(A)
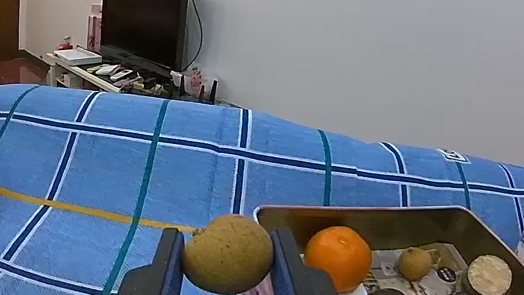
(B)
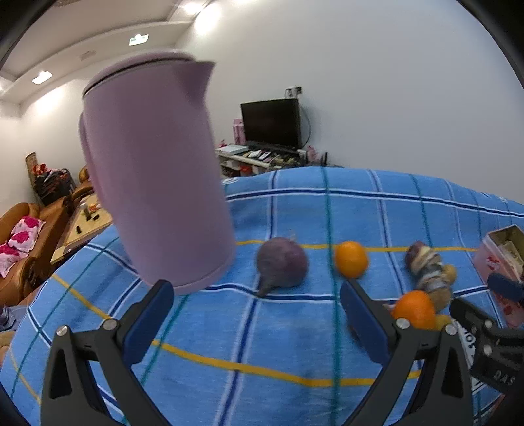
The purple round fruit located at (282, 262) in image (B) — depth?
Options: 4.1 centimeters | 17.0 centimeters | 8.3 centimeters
17.0 centimeters
